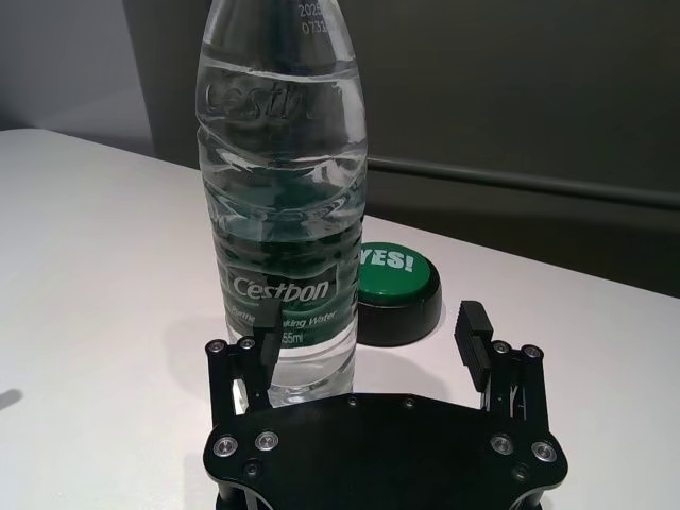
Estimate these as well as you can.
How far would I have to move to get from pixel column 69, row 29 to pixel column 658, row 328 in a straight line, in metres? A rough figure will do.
0.75 metres.
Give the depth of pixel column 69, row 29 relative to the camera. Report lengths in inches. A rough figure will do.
22 inches.
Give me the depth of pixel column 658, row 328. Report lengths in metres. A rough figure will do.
0.30 metres.
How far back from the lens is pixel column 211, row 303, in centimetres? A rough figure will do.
32 centimetres.
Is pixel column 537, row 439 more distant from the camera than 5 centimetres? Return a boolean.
True
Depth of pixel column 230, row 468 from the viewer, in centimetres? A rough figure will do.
10 centimetres.
